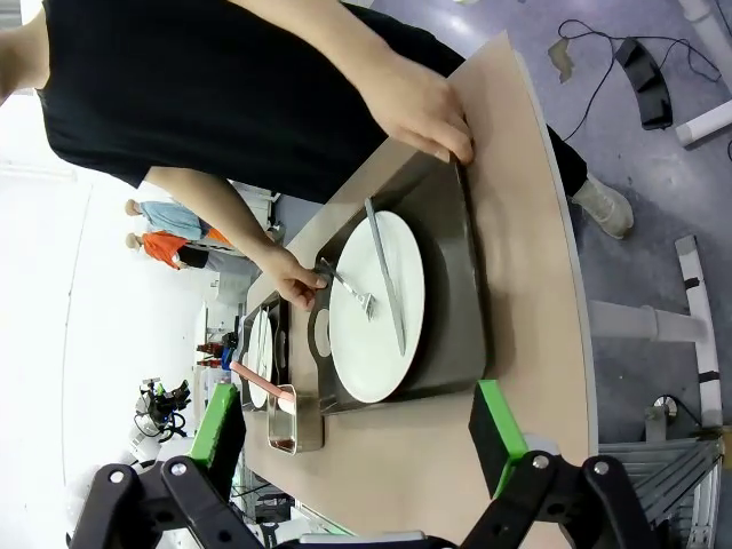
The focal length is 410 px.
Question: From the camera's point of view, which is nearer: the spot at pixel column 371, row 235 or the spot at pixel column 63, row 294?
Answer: Should be the spot at pixel column 371, row 235.

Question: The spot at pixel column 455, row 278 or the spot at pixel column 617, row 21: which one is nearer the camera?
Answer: The spot at pixel column 455, row 278 is nearer the lens.

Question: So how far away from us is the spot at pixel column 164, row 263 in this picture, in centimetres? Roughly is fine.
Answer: The spot at pixel column 164, row 263 sits about 503 centimetres away.

